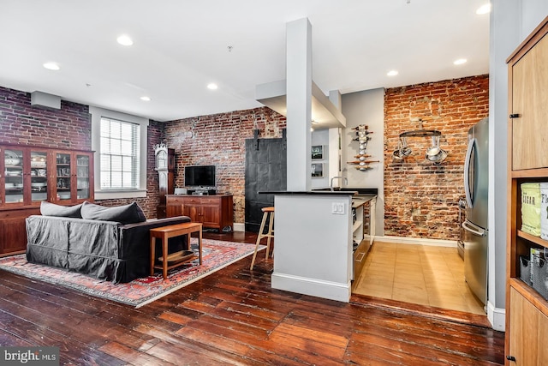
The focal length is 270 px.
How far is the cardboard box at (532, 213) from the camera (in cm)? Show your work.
Edge pixels: (530, 182), (530, 234)
True size ≈ 25.5 cm
Apparent size = 234 − 182 = 52 px
Depth = focal length × true size ÷ apparent size = 270 × 25.5 ÷ 52 = 132.4 cm
